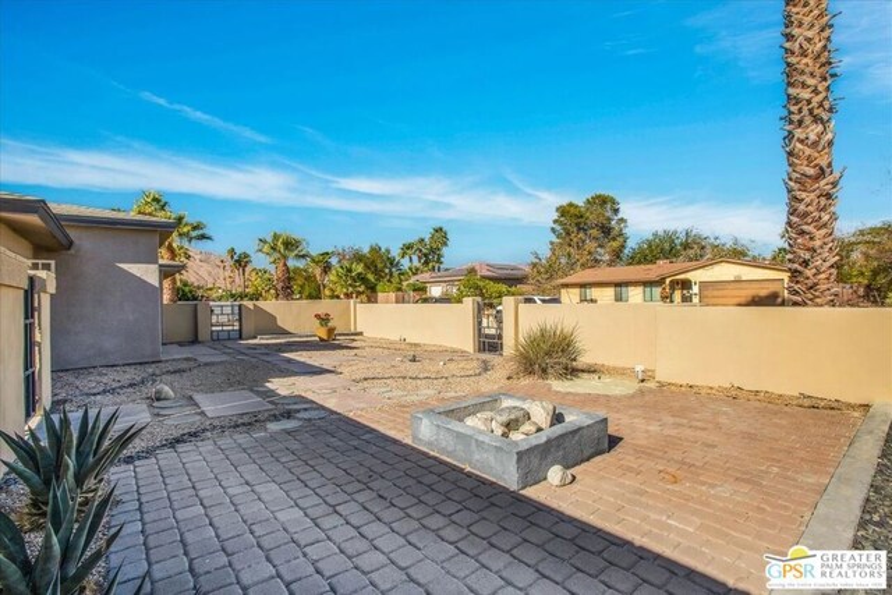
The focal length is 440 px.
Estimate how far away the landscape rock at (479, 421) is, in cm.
503.1
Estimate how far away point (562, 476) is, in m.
4.117
